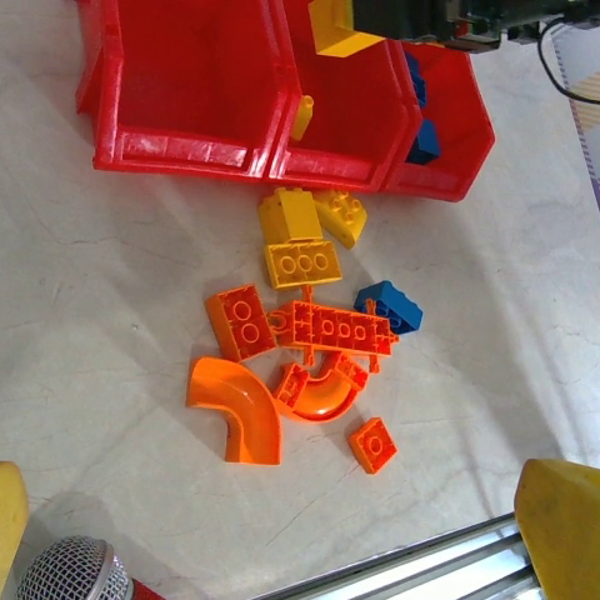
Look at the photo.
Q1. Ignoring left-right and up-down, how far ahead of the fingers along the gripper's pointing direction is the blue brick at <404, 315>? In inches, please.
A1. ~11.4 inches

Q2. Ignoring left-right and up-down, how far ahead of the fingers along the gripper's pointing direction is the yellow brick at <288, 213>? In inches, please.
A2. ~11.3 inches

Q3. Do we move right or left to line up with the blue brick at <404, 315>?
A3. Right

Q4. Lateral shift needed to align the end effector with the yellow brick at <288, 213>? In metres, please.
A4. Right by 0.017 metres

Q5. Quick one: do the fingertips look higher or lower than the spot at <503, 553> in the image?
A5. Higher

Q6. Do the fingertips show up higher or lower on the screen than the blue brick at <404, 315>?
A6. Lower

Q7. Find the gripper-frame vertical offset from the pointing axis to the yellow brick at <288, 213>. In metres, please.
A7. Down by 0.028 metres

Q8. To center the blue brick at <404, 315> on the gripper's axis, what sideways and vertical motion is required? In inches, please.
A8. Right by 4.5 inches and down by 4.5 inches

